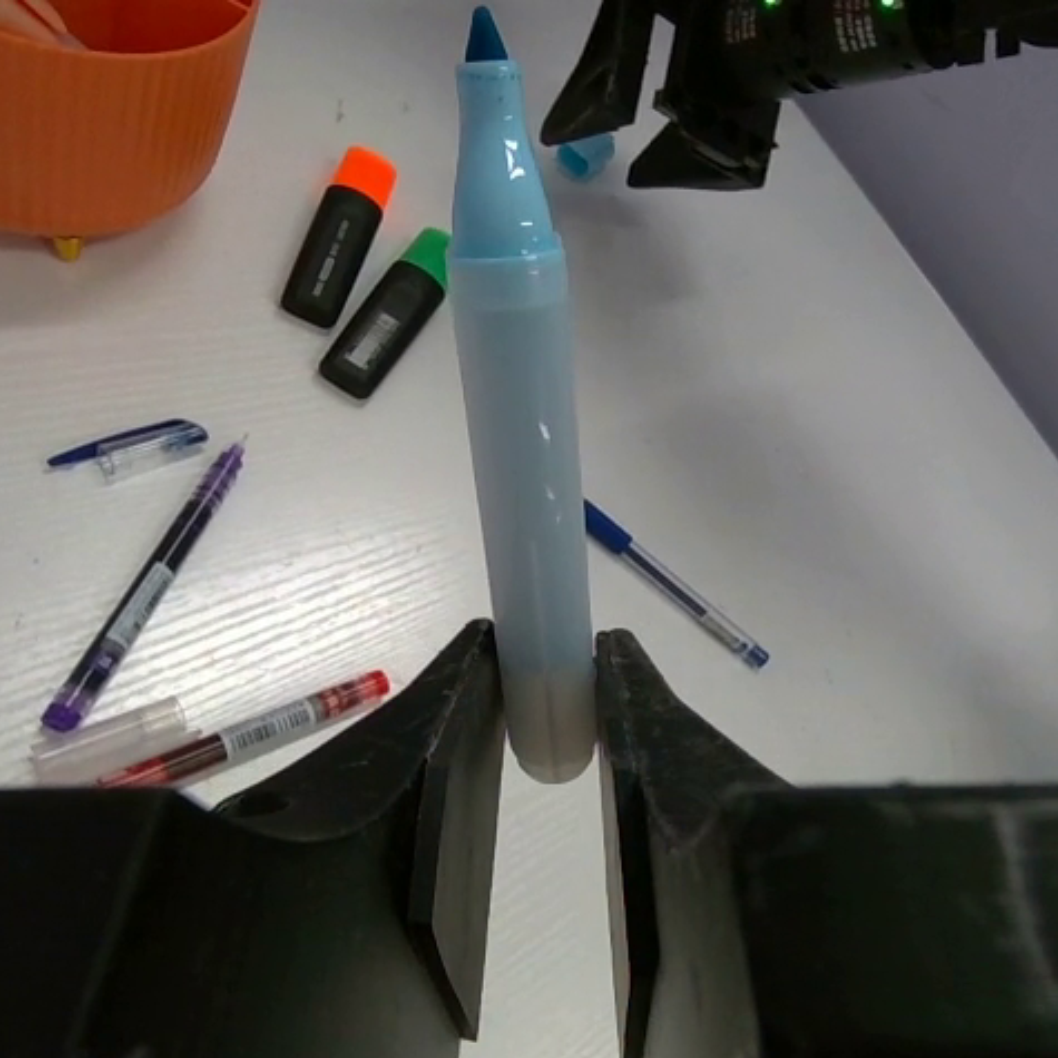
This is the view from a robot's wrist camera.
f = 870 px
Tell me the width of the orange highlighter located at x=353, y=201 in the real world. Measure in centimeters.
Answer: around 2.5 cm
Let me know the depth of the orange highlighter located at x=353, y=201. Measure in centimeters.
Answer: around 38.8 cm
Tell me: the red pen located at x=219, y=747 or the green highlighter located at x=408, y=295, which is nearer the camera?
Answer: the red pen
